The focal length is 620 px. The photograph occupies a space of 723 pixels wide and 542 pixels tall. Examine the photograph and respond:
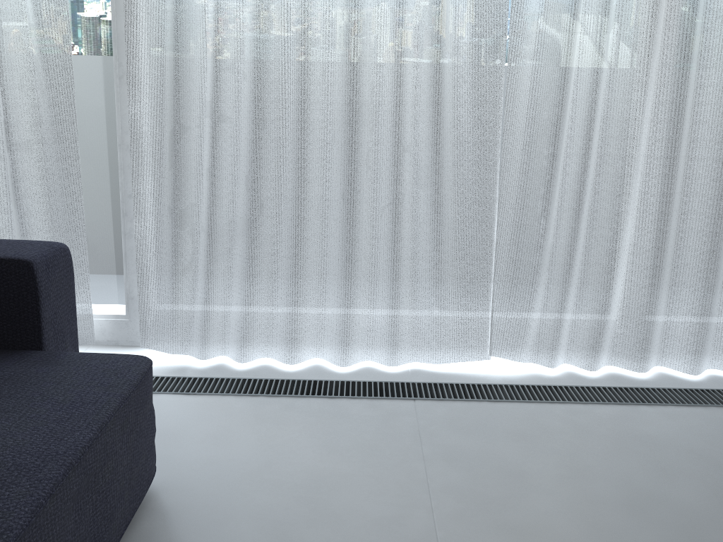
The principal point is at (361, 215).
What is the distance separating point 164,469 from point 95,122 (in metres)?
1.14

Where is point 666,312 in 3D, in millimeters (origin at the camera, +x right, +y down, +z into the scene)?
(979, 314, 2004)

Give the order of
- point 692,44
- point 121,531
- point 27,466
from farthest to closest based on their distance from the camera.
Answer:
point 692,44 > point 121,531 > point 27,466

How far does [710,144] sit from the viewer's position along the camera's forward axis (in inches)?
73.7

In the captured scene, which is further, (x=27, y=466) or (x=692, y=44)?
(x=692, y=44)

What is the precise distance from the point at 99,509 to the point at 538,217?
1376mm

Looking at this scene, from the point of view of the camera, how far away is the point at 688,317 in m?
1.97

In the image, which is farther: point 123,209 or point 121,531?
point 123,209

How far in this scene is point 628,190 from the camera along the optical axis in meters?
1.87

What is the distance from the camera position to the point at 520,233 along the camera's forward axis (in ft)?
6.36

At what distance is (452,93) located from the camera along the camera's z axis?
73.5 inches

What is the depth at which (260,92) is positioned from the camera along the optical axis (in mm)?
1813

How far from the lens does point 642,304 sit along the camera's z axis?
77.0 inches

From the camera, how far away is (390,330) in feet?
6.45

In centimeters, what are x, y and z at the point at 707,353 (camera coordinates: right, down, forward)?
(111, 44, 200)

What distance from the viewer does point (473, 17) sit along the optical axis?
5.90 feet

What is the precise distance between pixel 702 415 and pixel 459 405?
0.68 metres

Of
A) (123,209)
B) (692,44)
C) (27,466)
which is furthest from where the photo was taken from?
(123,209)

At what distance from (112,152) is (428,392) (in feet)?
4.14

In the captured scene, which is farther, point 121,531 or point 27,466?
point 121,531

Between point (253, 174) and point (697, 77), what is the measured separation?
1364 millimetres

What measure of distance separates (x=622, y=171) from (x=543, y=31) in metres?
0.48

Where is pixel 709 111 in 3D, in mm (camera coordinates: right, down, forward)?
(1042, -312, 1868)
